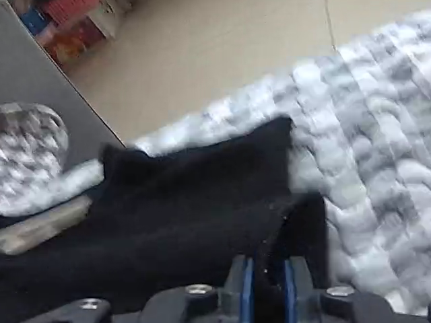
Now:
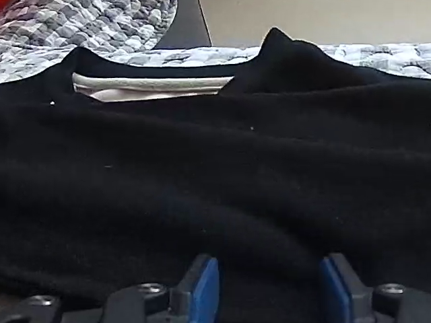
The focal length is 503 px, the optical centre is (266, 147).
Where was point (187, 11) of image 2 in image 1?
[82, 124]
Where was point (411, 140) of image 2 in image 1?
[211, 203]
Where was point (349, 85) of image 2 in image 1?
[165, 172]
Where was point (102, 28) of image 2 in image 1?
[11, 174]
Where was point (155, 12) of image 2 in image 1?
[50, 141]
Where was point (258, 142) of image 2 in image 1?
[108, 249]
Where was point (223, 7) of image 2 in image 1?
[128, 91]
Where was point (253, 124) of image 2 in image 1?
[107, 233]
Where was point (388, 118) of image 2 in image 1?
[193, 190]
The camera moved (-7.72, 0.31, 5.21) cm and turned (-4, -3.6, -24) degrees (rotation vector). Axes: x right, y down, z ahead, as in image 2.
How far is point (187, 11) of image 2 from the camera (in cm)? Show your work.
In image 1: (82, 124)
Lens distortion: too large to triangulate
Estimated depth ≈ 73.2 cm
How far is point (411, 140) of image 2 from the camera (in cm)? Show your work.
In image 1: (211, 203)
Lens distortion: too large to triangulate
Estimated depth ≈ 20.0 cm
